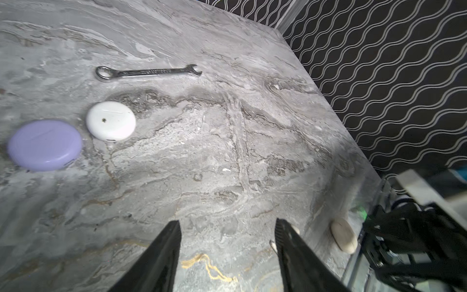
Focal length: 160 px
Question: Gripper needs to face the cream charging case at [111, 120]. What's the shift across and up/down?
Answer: To aim the arm at the cream charging case, jog it 0.136 m to the left and 0.018 m up.

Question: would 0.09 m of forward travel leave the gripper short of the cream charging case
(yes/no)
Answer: Yes.

